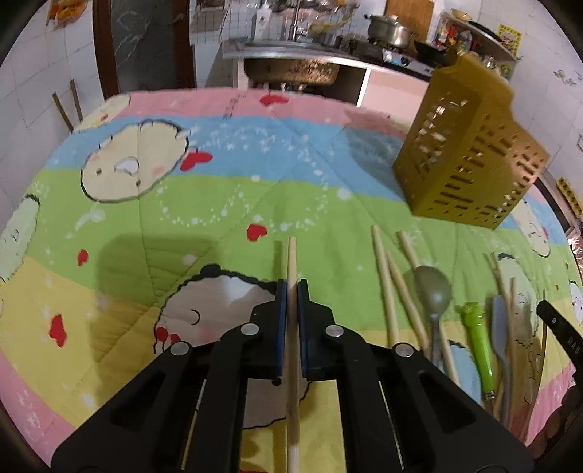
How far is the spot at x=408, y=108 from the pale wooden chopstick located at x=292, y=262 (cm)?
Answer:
136
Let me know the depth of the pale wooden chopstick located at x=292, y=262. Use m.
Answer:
0.13
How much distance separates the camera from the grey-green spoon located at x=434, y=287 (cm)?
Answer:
13
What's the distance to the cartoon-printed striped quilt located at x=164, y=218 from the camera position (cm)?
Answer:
15
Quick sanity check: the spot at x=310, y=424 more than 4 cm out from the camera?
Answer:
Yes
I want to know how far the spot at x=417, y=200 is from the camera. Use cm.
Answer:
19
